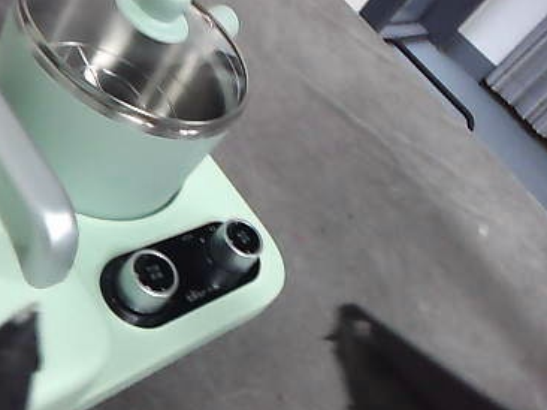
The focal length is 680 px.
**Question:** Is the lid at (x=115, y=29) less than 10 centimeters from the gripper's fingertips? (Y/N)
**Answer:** N

